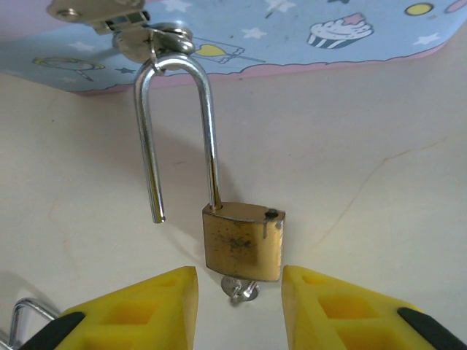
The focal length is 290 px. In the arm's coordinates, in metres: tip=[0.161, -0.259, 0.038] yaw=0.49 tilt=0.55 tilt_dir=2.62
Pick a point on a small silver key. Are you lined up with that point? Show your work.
Small silver key: pixel (241, 288)
Going straight down, the gripper lands at: (248, 270)
Gap right in the image ≈ -0.007 m
Gap up in the image ≈ -0.012 m
Image right, in the arm's axes = (cos(yaw), sin(yaw)) = (cos(0.49), sin(0.49)) = (0.882, 0.471)
Image up, in the arm's axes = (-sin(yaw), cos(yaw)) = (-0.471, 0.882)
Move = gap right * image right + gap up * image up = -0.007 * (0.882, 0.471) + (-0.012) * (-0.471, 0.882) = (-0.001, -0.014) m
New position = tip + move = (0.161, -0.259) + (-0.001, -0.014) = (0.160, -0.273) m
Length of the move = sqrt((-0.001)^2 + (-0.014)^2) = 0.014 m
Lined up (within 0.02 m)? 0.014 < 0.02, so yes
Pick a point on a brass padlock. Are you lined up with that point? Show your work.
Brass padlock: pixel (243, 244)
Going straight down, the gripper lands at: (248, 270)
Gap right in the image ≈ -0.001 m
Gap up in the image ≈ 0.009 m
Image right, in the arm's axes = (cos(yaw), sin(yaw)) = (cos(0.49), sin(0.49)) = (0.882, 0.471)
Image up, in the arm's axes = (-sin(yaw), cos(yaw)) = (-0.471, 0.882)
Move = gap right * image right + gap up * image up = -0.001 * (0.882, 0.471) + 0.009 * (-0.471, 0.882) = (-0.005, 0.007) m
New position = tip + move = (0.161, -0.259) + (-0.005, 0.007) = (0.156, -0.252) m
Length of the move = sqrt((-0.005)^2 + 0.007^2) = 0.009 m
Lined up (within 0.02 m)? 0.009 < 0.02, so yes
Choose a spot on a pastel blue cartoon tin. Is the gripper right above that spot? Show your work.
Pastel blue cartoon tin: pixel (292, 29)
Going straight down, the gripper lands at: (248, 270)
Gap right in the image ≈ 0.020 m
Gap up in the image ≈ 0.074 m
Image right, in the arm's axes = (cos(yaw), sin(yaw)) = (cos(0.49), sin(0.49)) = (0.882, 0.471)
Image up, in the arm's axes = (-sin(yaw), cos(yaw)) = (-0.471, 0.882)
Move = gap right * image right + gap up * image up = 0.020 * (0.882, 0.471) + 0.074 * (-0.471, 0.882) = (-0.017, 0.075) m
New position = tip + move = (0.161, -0.259) + (-0.017, 0.075) = (0.144, -0.184) m
Length of the move = sqrt((-0.017)^2 + 0.075^2) = 0.077 m
Lined up (within 0.02 m)? 0.077 >= 0.02, so no
